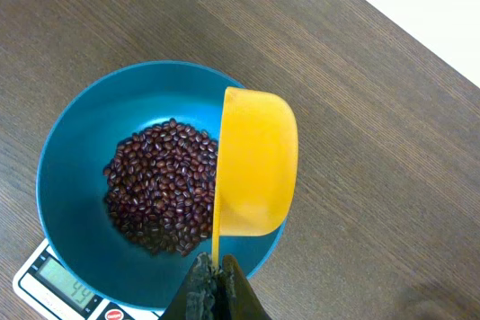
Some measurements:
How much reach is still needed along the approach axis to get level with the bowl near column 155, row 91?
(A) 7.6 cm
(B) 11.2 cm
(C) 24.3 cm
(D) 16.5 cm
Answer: D
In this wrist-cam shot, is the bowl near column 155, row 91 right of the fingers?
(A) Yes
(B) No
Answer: B
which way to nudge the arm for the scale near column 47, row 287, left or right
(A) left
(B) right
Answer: A
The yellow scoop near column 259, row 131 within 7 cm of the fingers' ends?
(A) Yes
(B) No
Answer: A
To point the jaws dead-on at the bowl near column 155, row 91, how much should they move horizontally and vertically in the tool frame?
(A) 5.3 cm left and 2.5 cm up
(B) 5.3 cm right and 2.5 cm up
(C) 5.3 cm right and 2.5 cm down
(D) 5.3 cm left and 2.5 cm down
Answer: A
